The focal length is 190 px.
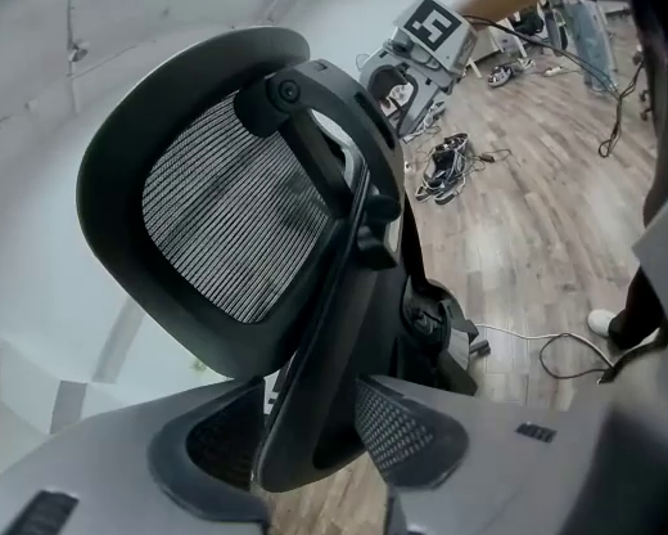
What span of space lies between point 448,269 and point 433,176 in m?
0.99

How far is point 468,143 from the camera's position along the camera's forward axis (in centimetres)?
158.8

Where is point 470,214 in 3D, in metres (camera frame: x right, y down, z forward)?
(1.007, -0.394, 1.273)

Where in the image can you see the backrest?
[221,220]

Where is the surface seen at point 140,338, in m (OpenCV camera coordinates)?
(-1.444, 0.532, 0.990)

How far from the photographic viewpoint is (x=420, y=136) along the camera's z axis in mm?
2352

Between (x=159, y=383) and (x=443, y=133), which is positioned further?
(x=443, y=133)

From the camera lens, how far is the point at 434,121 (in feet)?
7.45

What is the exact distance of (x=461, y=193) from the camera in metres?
1.42

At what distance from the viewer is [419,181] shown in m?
1.91

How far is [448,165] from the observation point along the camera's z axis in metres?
1.54

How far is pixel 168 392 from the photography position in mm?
1023

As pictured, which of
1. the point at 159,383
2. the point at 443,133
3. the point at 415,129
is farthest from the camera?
the point at 415,129

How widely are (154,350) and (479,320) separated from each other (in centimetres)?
217.9

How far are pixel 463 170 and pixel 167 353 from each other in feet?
9.46

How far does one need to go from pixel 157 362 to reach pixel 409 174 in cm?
306.4

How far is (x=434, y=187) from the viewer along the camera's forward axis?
1.62 metres

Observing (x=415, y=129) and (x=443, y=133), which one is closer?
(x=443, y=133)
